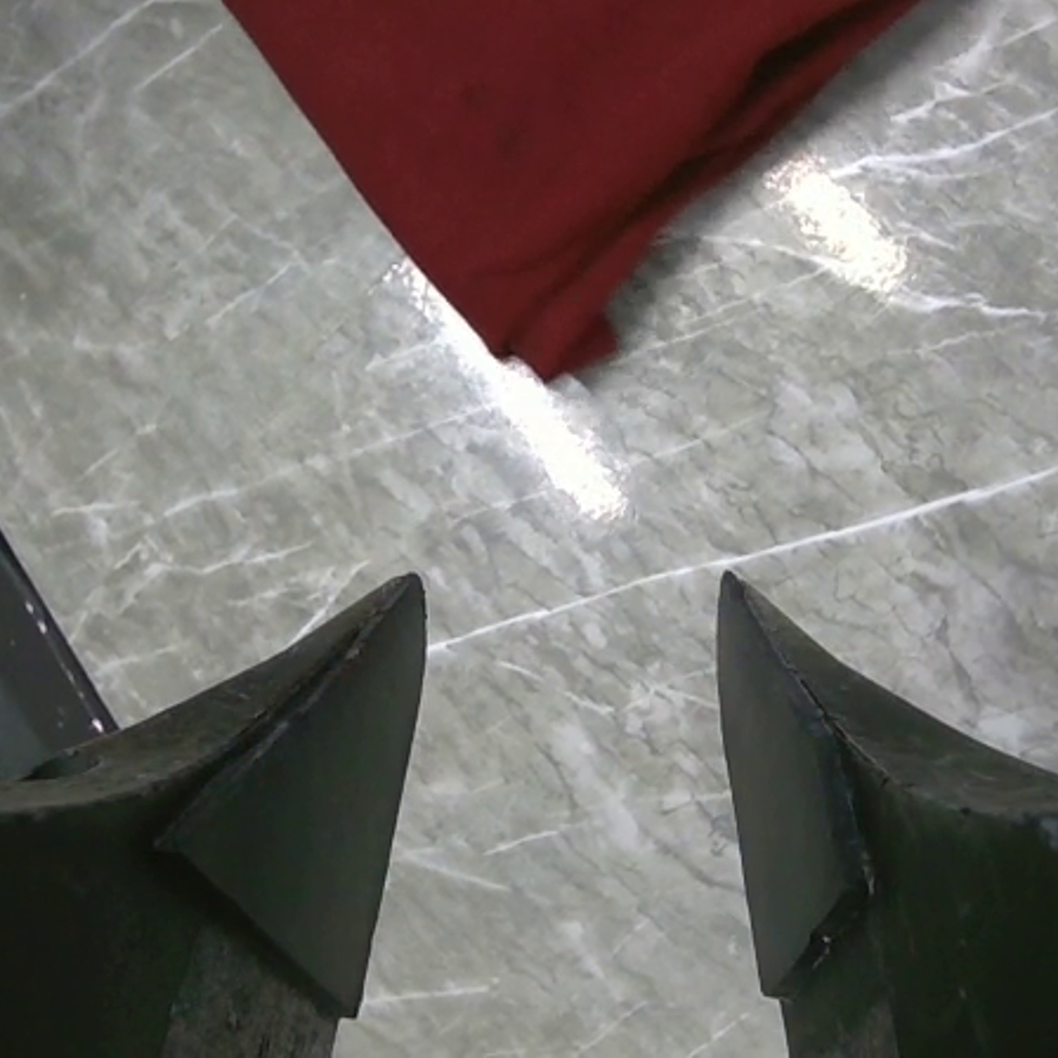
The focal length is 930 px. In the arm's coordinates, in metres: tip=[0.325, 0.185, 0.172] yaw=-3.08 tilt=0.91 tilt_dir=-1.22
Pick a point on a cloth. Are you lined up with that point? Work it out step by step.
Cloth: pixel (525, 90)
Going straight down, the gripper lands at: (759, 537)
Error right in the picture ~ -0.079 m
Error up in the picture ~ 0.151 m
Picture right, in the arm's axes = (cos(yaw), sin(yaw)) = (cos(-3.08), sin(-3.08)) = (-0.998, -0.062)
Picture up, in the arm's axes = (-sin(yaw), cos(yaw)) = (0.062, -0.998)
Move = error right * picture right + error up * picture up = -0.079 * (-0.998, -0.062) + 0.151 * (0.062, -0.998) = (0.088, -0.146) m
Target = tip + move = (0.325, 0.185) + (0.088, -0.146) = (0.413, 0.039) m
Distance to move = sqrt(0.088**2 + (-0.146)**2) = 0.170 m
Lined up (within 0.02 m)? 0.170 >= 0.02, so no
